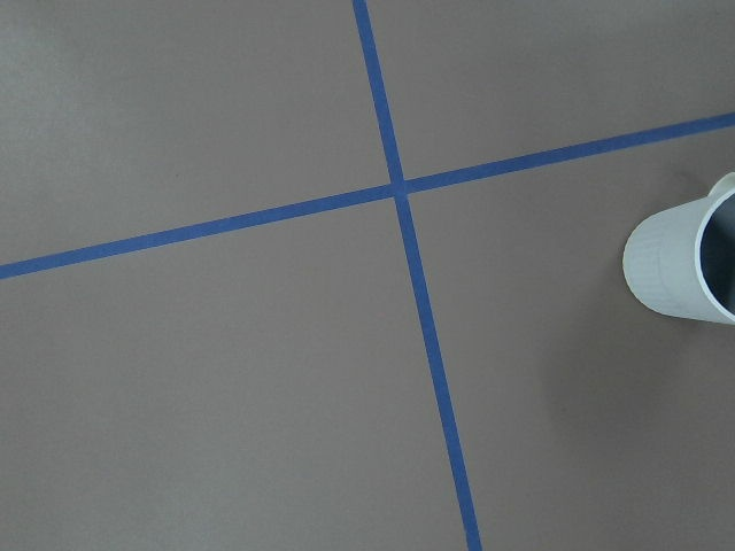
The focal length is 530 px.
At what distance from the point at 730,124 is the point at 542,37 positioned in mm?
152

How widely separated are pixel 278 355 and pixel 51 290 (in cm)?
17.4

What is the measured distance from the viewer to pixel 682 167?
1.278 ft

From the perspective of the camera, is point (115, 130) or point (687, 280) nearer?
point (687, 280)

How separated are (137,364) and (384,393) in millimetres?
182

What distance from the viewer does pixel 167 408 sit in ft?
1.28

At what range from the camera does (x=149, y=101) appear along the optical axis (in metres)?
0.39

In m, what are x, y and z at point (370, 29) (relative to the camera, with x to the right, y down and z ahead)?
(0.002, -0.184, 0.394)

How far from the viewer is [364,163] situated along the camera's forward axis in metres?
0.39

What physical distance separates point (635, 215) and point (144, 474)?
40.5cm

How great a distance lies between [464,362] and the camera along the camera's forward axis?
38.9 cm

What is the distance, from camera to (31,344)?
0.39 meters

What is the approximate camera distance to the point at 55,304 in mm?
392

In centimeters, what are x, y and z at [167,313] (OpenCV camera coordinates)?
(-14.7, 2.6, 39.1)

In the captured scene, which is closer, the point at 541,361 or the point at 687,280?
the point at 687,280

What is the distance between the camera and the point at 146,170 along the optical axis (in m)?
0.39

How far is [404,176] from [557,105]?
12.3cm

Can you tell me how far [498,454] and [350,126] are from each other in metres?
0.26

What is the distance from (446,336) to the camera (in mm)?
389

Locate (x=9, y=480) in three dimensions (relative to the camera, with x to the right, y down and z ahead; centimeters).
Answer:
(-26.3, 14.8, 39.0)

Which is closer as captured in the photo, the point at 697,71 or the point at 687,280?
the point at 687,280
